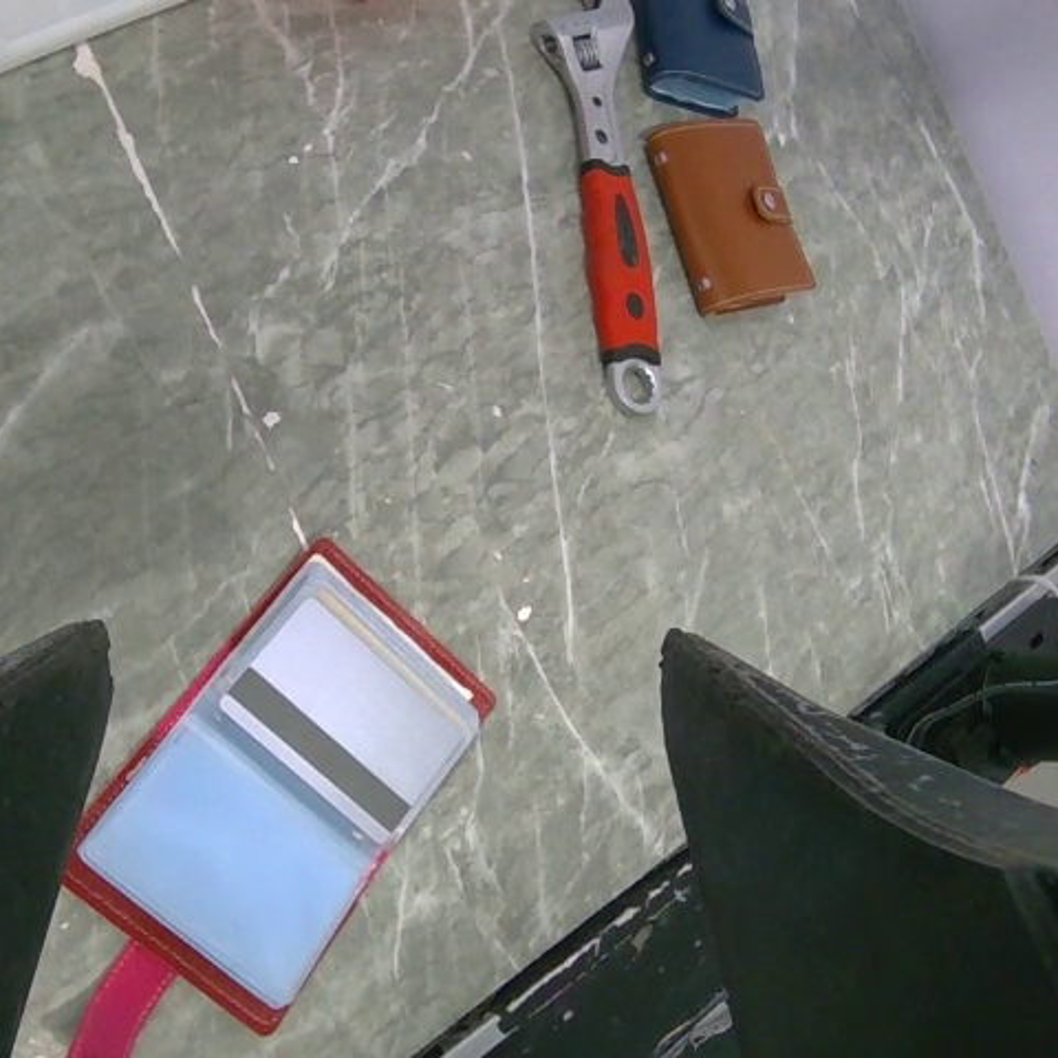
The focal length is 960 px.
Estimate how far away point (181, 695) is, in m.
0.356
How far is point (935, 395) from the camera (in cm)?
61.2
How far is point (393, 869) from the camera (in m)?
0.383
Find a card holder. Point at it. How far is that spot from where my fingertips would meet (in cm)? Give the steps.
Where the fingertips would meet: at (381, 647), depth ≈ 14.9 cm
Card holder: at (217, 836), depth ≈ 34.2 cm
Forward = object depth - fingertip depth = 34.2 - 14.9 = 19.3 cm
Right of the fingertips ≈ -6.7 cm
Down from the fingertips ≈ 9.1 cm
Distance = sqrt(forward^2 + right^2 + down^2) = sqrt(19.3^2 + (-6.7)^2 + 9.1^2) = 22.4 cm
